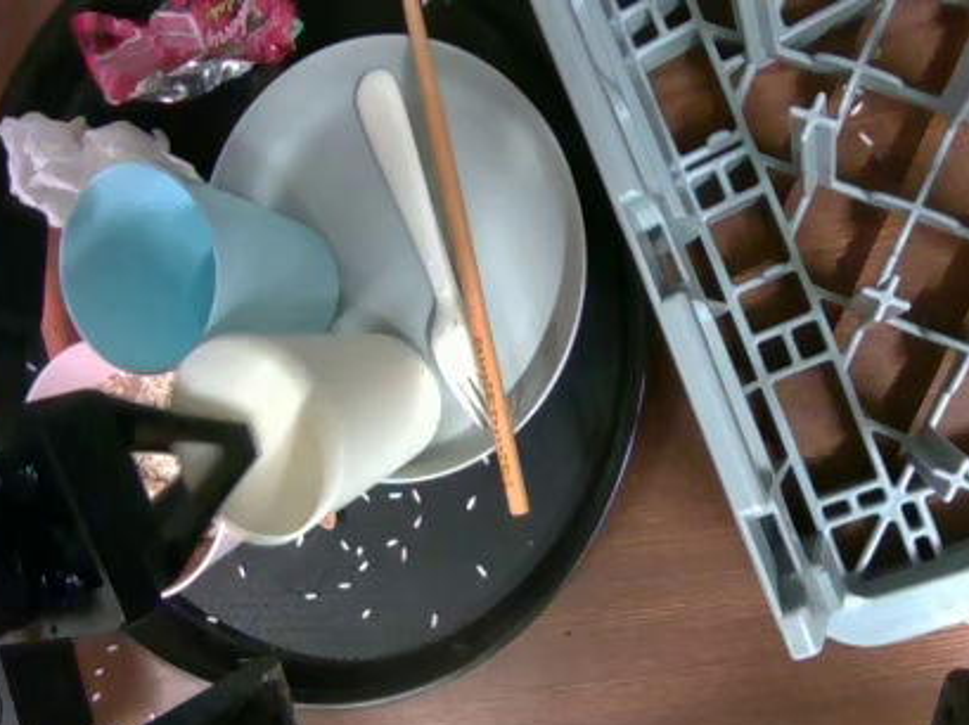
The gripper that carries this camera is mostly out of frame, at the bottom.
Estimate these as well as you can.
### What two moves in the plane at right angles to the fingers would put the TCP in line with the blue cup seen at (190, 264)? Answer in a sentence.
Translate 15.9 centimetres left and 0.5 centimetres up.

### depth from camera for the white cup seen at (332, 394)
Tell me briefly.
27.8 centimetres from the camera.

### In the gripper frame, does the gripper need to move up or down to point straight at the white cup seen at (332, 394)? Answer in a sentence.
The gripper should go down.

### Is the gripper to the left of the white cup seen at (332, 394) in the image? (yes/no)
No

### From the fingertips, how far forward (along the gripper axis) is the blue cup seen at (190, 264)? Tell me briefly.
About 21.9 centimetres, forward only.

